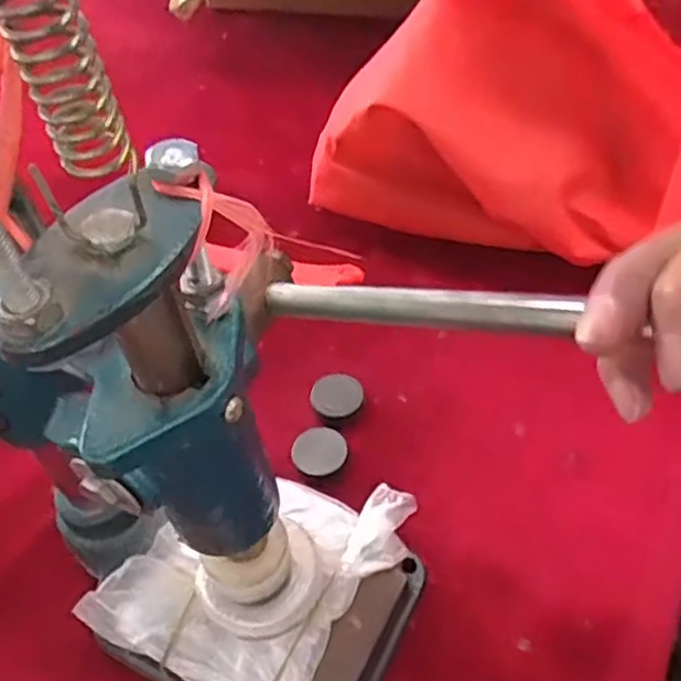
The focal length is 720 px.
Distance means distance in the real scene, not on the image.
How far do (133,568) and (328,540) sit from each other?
97mm

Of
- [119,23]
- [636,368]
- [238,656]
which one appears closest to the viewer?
[636,368]

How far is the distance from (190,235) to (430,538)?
0.875 ft

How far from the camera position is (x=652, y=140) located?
0.47 meters

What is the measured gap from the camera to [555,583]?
37.1cm

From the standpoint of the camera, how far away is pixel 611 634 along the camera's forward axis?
352mm

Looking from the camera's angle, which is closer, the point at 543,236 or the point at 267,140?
the point at 543,236

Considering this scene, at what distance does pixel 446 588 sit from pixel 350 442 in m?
0.10

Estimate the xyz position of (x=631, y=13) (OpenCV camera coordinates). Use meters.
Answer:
(0.177, -0.199, 0.440)

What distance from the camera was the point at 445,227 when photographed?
0.54m

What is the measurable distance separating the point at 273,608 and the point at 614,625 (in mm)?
166

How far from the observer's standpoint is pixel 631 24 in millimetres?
444

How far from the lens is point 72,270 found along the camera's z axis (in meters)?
0.18

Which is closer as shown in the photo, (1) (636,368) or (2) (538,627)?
(1) (636,368)

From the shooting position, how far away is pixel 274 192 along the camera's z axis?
1.988ft

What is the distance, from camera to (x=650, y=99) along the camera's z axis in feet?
1.52

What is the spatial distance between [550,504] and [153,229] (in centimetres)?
28.4

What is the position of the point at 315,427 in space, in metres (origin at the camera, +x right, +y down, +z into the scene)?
(-0.015, 0.053, 0.447)

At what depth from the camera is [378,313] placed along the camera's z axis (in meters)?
0.26

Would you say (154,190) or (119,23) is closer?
(154,190)

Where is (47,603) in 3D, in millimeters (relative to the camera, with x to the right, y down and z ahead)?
(-153, 138, 380)

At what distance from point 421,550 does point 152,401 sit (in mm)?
228

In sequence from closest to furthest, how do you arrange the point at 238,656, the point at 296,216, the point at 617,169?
1. the point at 238,656
2. the point at 617,169
3. the point at 296,216
